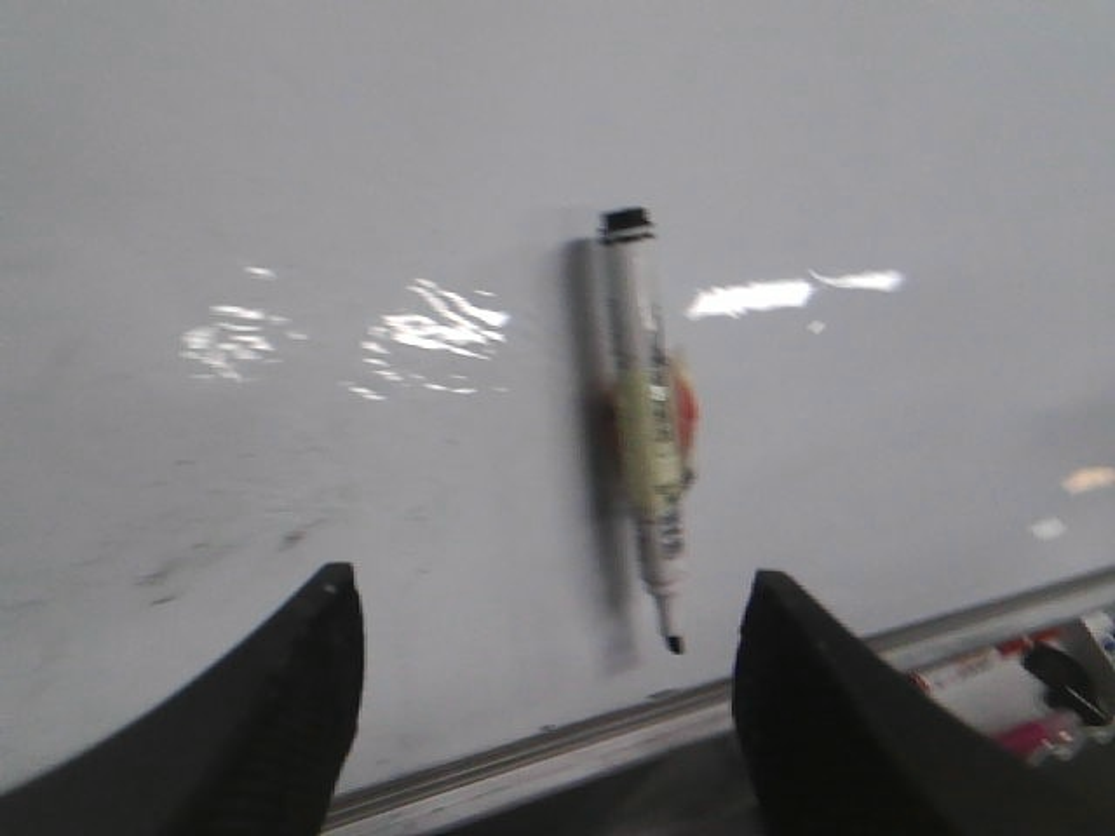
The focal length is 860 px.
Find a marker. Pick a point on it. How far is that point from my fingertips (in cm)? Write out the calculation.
Where the fingertips would meet: at (555, 627), depth ~ 11.6 cm
Marker: at (652, 462), depth ~ 25.1 cm
Forward = object depth - fingertip depth = 25.1 - 11.6 = 13.5 cm
Right of the fingertips ~ 2.8 cm
Down from the fingertips ~ -1.0 cm
Straight-line distance = sqrt(forward**2 + right**2 + down**2) = sqrt(13.5**2 + 2.8**2 + (-1.0)**2) = 13.8 cm
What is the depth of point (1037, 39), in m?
0.32
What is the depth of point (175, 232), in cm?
19.8
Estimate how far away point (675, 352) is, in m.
0.27
